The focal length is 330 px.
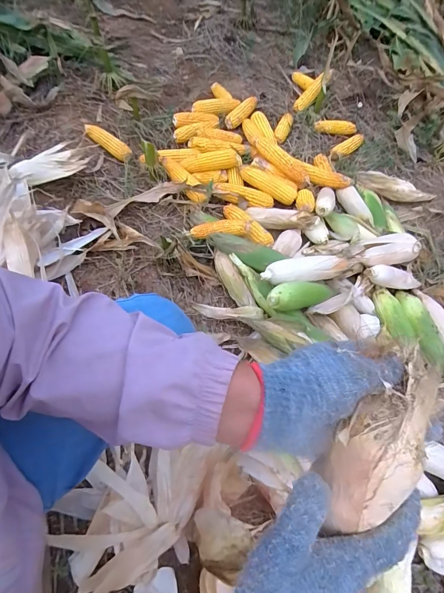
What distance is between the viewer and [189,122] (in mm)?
1263

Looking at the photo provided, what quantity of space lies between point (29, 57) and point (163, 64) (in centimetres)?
55.9

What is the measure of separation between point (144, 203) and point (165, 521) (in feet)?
2.747

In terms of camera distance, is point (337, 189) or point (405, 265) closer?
point (405, 265)

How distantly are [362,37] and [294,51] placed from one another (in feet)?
1.746

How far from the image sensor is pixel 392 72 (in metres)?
1.790

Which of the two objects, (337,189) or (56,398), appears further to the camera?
(337,189)

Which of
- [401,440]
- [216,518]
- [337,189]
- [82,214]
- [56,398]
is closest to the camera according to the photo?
[401,440]

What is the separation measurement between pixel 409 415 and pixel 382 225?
112.5cm

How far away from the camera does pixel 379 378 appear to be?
0.259 metres

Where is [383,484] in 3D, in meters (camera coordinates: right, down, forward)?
(0.109, 0.126, 0.224)

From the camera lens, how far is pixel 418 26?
198.2cm

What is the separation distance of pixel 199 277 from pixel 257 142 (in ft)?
2.023

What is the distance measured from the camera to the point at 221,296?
94.5 centimetres

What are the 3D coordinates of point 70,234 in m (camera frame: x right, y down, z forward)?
(-0.421, -0.171, 0.925)

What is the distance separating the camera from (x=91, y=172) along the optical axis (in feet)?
3.585

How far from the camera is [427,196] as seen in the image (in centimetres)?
128.5

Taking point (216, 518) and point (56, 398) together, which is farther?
point (216, 518)

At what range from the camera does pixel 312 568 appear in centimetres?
23.7

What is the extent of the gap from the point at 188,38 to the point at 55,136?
1.104 metres

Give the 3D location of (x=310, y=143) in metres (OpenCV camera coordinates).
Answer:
(0.371, -0.638, 1.392)

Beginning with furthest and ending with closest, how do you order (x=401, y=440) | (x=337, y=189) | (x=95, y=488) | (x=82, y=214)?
(x=337, y=189), (x=82, y=214), (x=95, y=488), (x=401, y=440)

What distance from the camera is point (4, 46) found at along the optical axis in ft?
4.230
